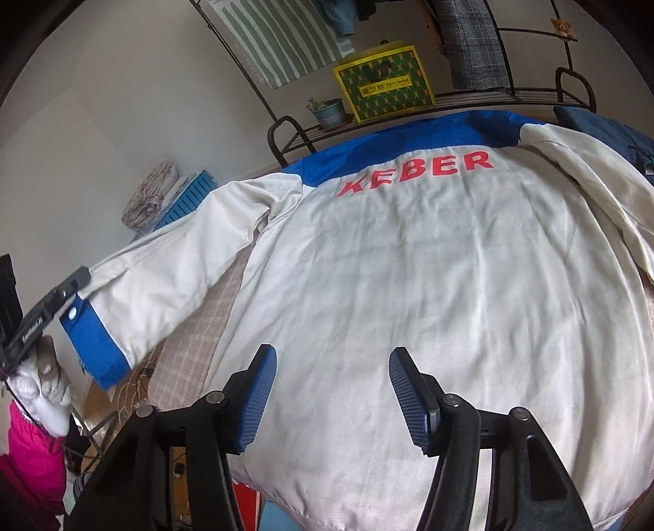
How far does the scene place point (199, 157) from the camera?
169.9 centimetres

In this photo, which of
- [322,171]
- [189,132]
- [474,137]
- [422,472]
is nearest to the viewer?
[422,472]

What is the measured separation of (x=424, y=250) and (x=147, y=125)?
2.397 metres

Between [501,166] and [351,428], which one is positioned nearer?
[351,428]

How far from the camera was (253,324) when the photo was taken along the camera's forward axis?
328mm

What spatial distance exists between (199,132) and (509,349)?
2.134 m

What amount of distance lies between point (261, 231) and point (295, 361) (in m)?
0.292

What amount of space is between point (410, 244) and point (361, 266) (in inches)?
2.53

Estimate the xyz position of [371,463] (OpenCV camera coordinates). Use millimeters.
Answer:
(35, 147, 165)

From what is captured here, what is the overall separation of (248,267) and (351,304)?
0.789ft

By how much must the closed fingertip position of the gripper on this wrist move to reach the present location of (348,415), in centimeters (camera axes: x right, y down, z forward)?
(1.7, 8.0, 7.2)

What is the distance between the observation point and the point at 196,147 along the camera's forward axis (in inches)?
63.60

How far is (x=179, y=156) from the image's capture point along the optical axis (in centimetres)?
169.0

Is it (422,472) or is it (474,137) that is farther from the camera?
(474,137)

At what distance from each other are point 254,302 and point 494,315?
12.02 inches

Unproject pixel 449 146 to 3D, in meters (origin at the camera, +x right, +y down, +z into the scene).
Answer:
(0.206, -0.237, 0.348)

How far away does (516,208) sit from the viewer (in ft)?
0.755

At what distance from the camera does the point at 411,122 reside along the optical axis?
0.452 metres

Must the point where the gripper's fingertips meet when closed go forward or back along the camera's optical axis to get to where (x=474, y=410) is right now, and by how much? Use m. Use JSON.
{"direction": "back", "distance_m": 0.063}

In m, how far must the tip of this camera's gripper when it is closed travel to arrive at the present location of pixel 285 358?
0.157

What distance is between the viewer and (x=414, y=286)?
0.803 ft

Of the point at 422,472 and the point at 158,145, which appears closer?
the point at 422,472

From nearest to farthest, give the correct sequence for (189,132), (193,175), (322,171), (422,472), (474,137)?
(422,472) < (474,137) < (322,171) < (189,132) < (193,175)

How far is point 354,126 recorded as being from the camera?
88.2 cm

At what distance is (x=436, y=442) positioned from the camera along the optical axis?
0.065 metres

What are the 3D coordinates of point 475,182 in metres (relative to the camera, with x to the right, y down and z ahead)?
(0.200, -0.138, 0.280)

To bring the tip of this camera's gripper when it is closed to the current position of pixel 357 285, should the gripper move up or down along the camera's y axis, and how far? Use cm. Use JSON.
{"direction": "up", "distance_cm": 3.5}
